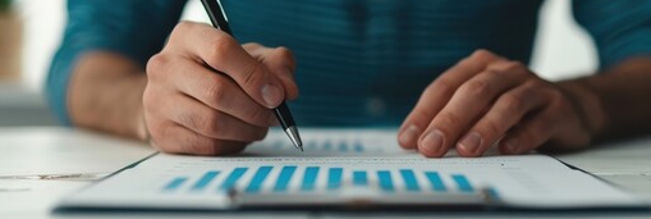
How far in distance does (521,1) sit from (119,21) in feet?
1.50

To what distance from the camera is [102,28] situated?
3.60ft

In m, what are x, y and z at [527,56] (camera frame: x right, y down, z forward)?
(0.25, -0.06, 1.23)

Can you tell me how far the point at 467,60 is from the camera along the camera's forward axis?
0.76 metres

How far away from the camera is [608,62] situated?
3.74 feet

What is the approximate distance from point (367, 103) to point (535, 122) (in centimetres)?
45

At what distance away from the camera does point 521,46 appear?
1.21 m

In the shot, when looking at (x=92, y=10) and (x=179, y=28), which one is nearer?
(x=179, y=28)

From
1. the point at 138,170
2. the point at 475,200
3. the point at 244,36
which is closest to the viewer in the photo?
the point at 475,200

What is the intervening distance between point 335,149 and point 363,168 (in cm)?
16

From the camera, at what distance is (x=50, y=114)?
6.79 ft

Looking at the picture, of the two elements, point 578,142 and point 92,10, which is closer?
point 578,142

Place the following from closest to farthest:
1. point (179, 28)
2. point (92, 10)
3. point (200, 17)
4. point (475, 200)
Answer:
point (475, 200) → point (179, 28) → point (92, 10) → point (200, 17)

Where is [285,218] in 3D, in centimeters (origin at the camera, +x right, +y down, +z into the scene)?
(-2, 4, 41)

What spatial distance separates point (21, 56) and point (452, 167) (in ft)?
6.04

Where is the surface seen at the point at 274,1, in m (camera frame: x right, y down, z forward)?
(-0.06, -0.12, 1.14)

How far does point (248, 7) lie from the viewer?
45.3 inches

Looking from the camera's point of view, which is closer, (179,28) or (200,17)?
(179,28)

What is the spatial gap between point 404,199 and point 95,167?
302 millimetres

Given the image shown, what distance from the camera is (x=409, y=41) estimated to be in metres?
1.14

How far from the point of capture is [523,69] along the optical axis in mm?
744

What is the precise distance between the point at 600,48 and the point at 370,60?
0.27 metres

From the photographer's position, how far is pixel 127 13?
1.11 meters
